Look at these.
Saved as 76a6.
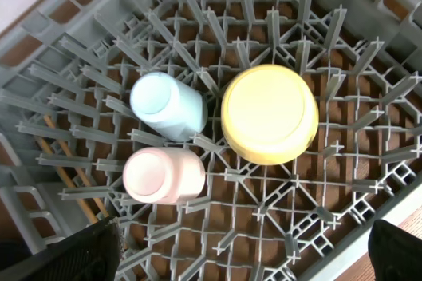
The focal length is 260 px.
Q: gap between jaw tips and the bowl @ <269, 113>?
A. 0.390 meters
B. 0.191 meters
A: B
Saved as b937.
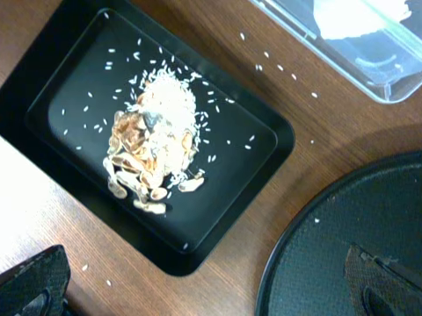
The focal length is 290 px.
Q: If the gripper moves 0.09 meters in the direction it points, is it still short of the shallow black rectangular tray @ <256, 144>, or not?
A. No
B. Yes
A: B
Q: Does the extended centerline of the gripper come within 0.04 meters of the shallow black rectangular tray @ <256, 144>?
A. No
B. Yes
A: A
